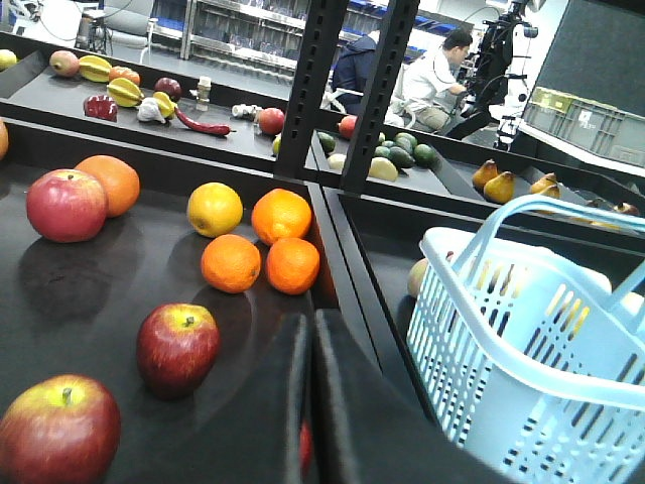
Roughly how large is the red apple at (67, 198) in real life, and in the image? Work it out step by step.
True size ≈ 9.4 cm
Opposite edges: (67, 169), (67, 242)
Size in the image = 242 - 169 = 73 px
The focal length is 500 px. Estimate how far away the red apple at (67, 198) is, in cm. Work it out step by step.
Depth = focal length * true size / size in the image = 500 * 9.4 / 73 = 64.4 cm
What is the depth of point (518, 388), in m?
0.393
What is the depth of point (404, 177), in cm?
137.5
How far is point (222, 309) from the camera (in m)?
0.606
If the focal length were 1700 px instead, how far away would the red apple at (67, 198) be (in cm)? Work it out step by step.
Depth = focal length * true size / size in the image = 1700 * 9.4 / 73 = 218.9 cm
